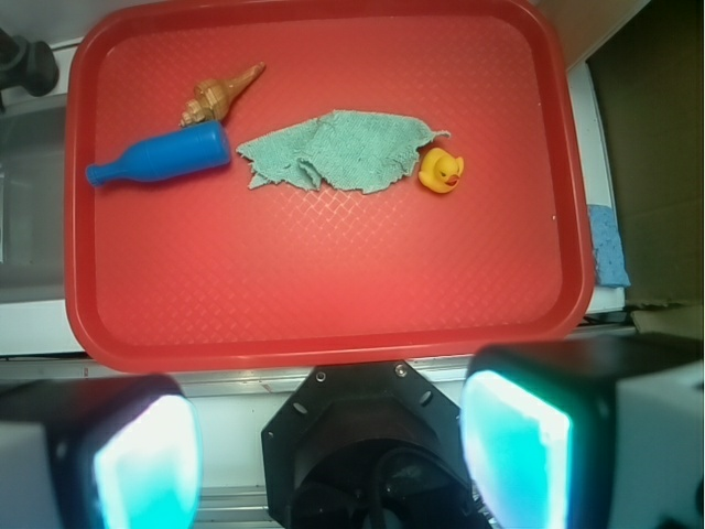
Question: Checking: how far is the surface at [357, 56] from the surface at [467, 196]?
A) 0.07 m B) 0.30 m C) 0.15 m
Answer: C

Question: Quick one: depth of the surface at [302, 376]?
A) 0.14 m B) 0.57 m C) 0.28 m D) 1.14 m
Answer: C

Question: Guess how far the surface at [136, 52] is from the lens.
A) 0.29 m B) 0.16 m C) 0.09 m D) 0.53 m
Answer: A

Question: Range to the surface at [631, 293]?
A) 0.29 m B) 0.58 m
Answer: A

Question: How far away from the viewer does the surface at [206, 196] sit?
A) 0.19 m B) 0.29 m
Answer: B

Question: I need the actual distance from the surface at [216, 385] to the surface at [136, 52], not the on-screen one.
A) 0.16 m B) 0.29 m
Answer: B

